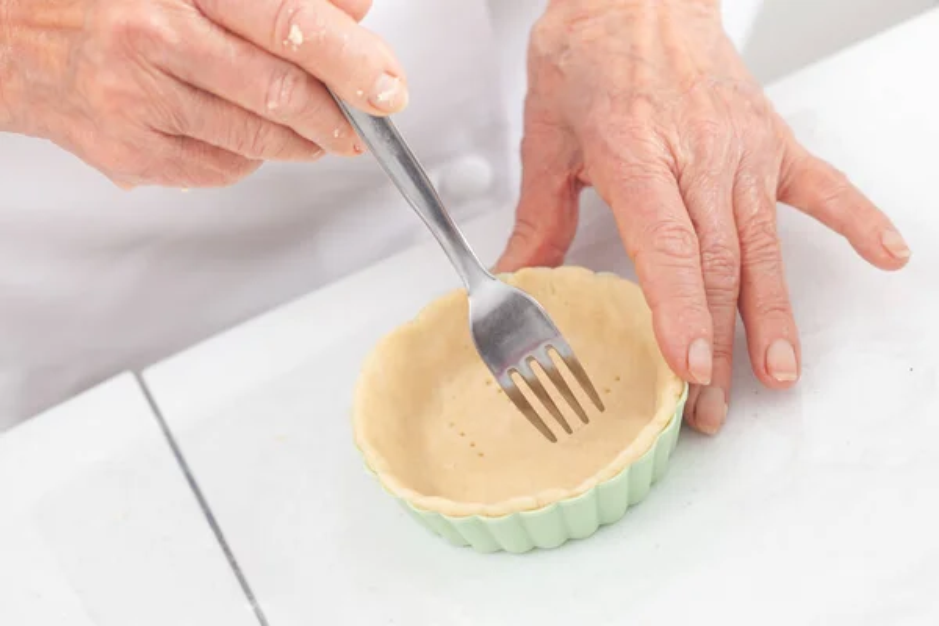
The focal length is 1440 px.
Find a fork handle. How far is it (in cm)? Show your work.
Pixel: (415, 190)
Endpoints: (330, 91), (482, 280)
Apparent size = √((482 - 330)² + (280 - 91)²) = 243 px
Actual size ≈ 7.3 cm
Depth = focal length · actual size / apparent size = 1440 · 7.3 / 243 = 43.3 cm
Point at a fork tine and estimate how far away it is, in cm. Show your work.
Pixel: (543, 393)
Endpoints: (525, 363), (568, 434)
Apparent size = √((568 - 525)² + (434 - 363)²) = 83 px
Actual size ≈ 2.7 cm
Depth = focal length · actual size / apparent size = 1440 · 2.7 / 83 = 46.8 cm
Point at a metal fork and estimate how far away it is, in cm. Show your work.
Pixel: (490, 298)
Endpoints: (334, 94), (584, 423)
Apparent size = √((584 - 334)² + (423 - 94)²) = 413 px
Actual size ≈ 13.4 cm
Depth = focal length · actual size / apparent size = 1440 · 13.4 / 413 = 46.7 cm
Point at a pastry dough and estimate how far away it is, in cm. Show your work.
Pixel: (485, 431)
Endpoints: (360, 446), (661, 359)
Apparent size = √((661 - 360)² + (446 - 359)²) = 313 px
Actual size ≈ 10.5 cm
Depth = focal length · actual size / apparent size = 1440 · 10.5 / 313 = 48.3 cm
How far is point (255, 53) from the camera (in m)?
0.41
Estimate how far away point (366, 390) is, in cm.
47.6
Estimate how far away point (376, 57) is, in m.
0.41
